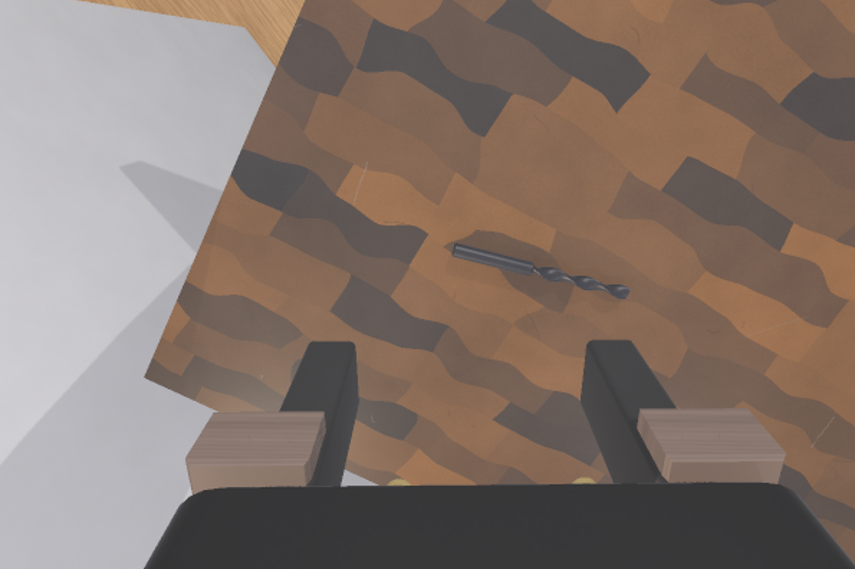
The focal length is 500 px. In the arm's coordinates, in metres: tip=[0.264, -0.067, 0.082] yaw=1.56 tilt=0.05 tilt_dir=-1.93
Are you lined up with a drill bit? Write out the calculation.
Drill bit: at (530, 269)
Where the gripper would land: (467, 267)
Error right in the image ≈ 0.028 m
Error up in the image ≈ 0.002 m
Image right, in the arm's axes = (cos(yaw), sin(yaw)) = (cos(1.56), sin(1.56)) = (0.011, 1.000)
Image up, in the arm's axes = (-sin(yaw), cos(yaw)) = (-1.000, 0.011)
Move = error right × image right + error up × image up = 0.028 × (0.011, 1.000) + 0.002 × (-1.000, 0.011) = (-0.002, 0.028) m
Goal = tip + move = (0.264, -0.067) + (-0.002, 0.028) = (0.262, -0.039) m
Distance to move = √((-0.002)² + 0.028²) = 0.028 m
Lined up (within 0.02 m)? 0.028 ≥ 0.02, so no
